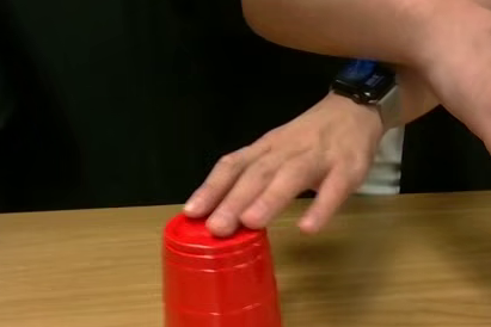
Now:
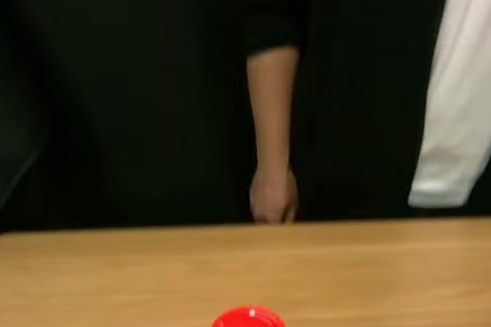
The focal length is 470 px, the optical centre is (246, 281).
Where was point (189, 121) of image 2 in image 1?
[166, 94]
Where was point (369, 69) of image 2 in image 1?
hidden
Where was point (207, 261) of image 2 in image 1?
hidden
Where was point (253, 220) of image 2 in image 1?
hidden
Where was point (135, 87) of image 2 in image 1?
[108, 56]
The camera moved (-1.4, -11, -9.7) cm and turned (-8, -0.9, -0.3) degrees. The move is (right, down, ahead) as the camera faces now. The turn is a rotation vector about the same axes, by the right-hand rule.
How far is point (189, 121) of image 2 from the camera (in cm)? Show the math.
Match in image 1: (166, 94)
Lens distortion: small
Without the rotation = (166, 94) rotated by (8, 0.9, 0.3) degrees = (170, 13)
Shift in y = 13 - 121 = -108 px
Pixels from centre = 13 - 281 = -268 px
Depth = (focal length * move down - pixels from centre * move ahead) / shift = (470 * (-11) - (-268) * (-9.7)) / (-108) = (-5170 - 2599.6) / (-108) = -7769.6 / (-108) = 71.9 cm
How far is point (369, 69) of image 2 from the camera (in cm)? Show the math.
Match in image 1: hidden, so can't triangulate
Depth ~ 63.1 cm
